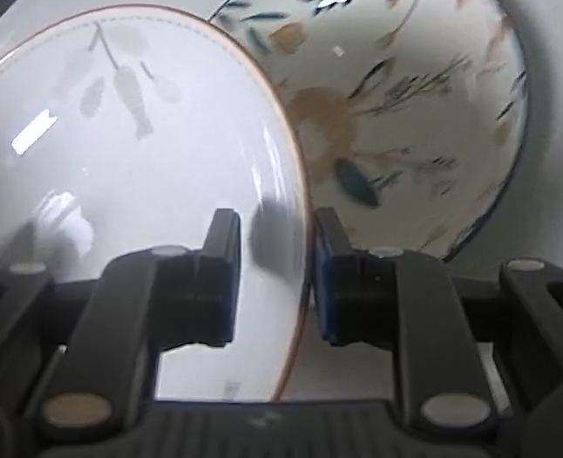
If you stretched a string from point (511, 276) straight to point (484, 237), how long would it be (centimetres)? Return JSON. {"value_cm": 19.5}
If you stretched a string from point (11, 104) straight to point (292, 48), how long would it be (centimetres)? Return JSON. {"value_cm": 17.0}
If you stretched a string from point (449, 85) straight to point (388, 238), how long would it be (centimetres)? Return JSON. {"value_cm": 7.8}
How much more distant than point (511, 276) is point (399, 101) (centimetres)? Return JSON. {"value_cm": 20.9}
Is it the case that point (484, 237) is closer to the camera than point (11, 104)? Return JSON. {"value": false}
Could you estimate how far point (388, 238) is from the camera (centimetres)? Return JSON. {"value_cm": 28.8}
Distance of point (292, 48) from the lens (centimetres)? Return JSON. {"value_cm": 33.4}
